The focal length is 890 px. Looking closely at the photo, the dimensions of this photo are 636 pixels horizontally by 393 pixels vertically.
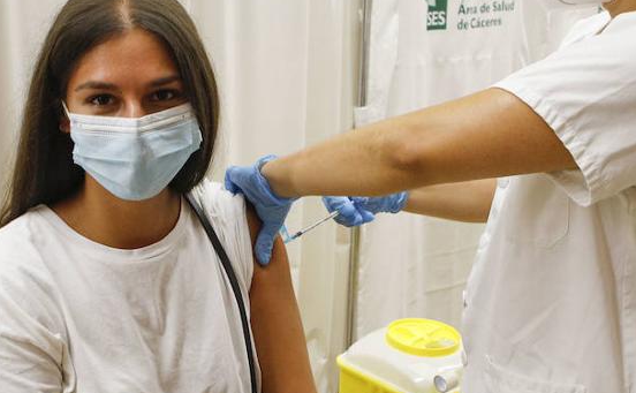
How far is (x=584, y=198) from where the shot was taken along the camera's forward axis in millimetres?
1016

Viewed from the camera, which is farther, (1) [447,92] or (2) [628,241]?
(1) [447,92]

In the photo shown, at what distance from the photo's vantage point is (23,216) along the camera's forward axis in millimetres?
1223

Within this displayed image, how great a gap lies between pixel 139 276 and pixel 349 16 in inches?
59.4

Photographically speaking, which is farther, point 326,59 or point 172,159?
point 326,59

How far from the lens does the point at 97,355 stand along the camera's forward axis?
1153 millimetres

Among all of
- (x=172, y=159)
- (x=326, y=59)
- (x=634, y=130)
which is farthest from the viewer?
(x=326, y=59)

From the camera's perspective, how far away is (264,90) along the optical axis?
236 cm

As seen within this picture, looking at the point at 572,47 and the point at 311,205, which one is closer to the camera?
the point at 572,47

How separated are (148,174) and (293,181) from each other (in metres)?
0.20

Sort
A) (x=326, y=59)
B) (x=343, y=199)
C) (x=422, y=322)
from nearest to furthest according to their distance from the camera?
(x=343, y=199) < (x=422, y=322) < (x=326, y=59)

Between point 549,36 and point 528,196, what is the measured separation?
6.61 feet

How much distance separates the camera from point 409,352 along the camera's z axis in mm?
1817

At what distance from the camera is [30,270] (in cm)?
114

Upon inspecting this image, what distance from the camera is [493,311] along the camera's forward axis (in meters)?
1.19

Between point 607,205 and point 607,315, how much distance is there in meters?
0.14

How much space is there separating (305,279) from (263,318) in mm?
1280

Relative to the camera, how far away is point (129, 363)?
1169mm

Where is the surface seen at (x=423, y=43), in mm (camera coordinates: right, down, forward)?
(309, -450, 2648)

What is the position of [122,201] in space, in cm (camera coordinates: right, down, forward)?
(-27, 1, 122)

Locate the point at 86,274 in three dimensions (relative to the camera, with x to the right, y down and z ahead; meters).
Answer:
(-0.31, 0.10, 1.17)

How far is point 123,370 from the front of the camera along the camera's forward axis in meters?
1.16

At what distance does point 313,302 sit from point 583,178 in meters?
1.73
